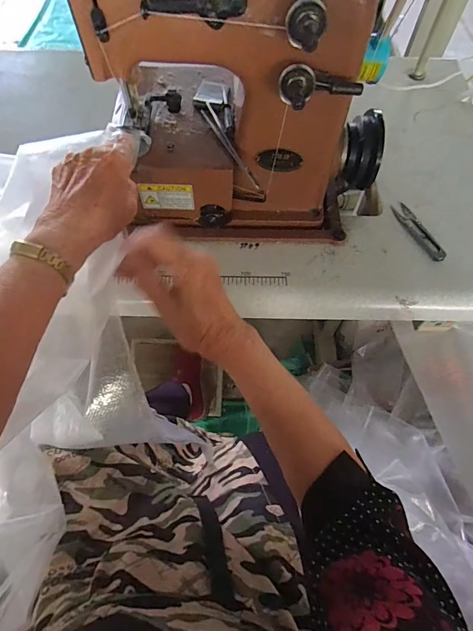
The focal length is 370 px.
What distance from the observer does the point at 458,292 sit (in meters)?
0.45

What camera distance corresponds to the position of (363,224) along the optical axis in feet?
1.62

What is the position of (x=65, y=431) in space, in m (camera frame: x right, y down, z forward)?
(-0.207, 0.140, 0.448)

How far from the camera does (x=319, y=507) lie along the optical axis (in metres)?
0.31

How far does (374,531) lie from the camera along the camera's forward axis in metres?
0.29

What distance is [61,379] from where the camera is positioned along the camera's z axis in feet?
1.06

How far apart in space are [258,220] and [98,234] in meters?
0.22

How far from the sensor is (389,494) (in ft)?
1.03

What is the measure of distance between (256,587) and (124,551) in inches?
5.99

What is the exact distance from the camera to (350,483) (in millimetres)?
309

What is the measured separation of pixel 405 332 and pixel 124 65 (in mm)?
591

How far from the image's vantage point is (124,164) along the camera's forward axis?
34.5cm

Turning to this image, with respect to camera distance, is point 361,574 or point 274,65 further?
point 274,65

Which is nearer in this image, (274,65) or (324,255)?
(274,65)

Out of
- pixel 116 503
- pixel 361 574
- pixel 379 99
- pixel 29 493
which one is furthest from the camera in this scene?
pixel 379 99

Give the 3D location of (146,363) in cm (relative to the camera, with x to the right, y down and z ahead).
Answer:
(-24.5, 13.0, 101.0)

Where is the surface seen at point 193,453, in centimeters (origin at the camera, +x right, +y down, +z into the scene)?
(-9.2, 29.5, 79.2)

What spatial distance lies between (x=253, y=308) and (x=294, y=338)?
2.348 feet

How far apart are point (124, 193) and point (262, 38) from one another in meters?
0.18

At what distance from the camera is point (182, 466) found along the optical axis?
732 millimetres

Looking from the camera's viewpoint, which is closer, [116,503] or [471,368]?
[116,503]

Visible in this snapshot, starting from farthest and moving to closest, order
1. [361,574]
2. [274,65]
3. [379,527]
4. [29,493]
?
1. [29,493]
2. [274,65]
3. [379,527]
4. [361,574]

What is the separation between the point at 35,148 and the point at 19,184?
0.145 feet
